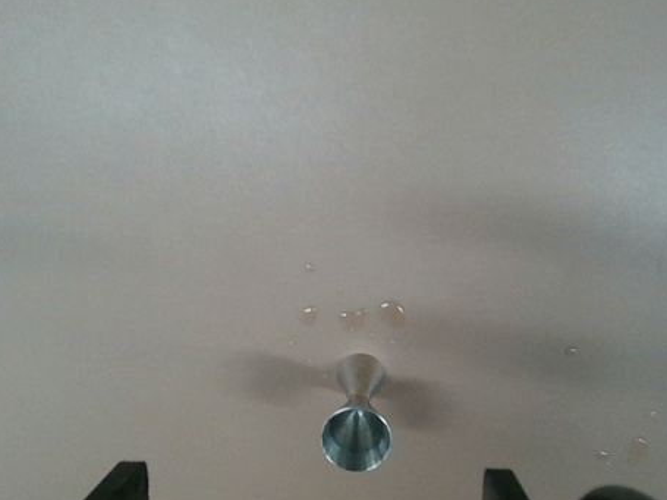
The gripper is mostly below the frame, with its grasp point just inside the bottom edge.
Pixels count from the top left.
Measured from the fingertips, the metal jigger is two hundred thirty-four millimetres away.
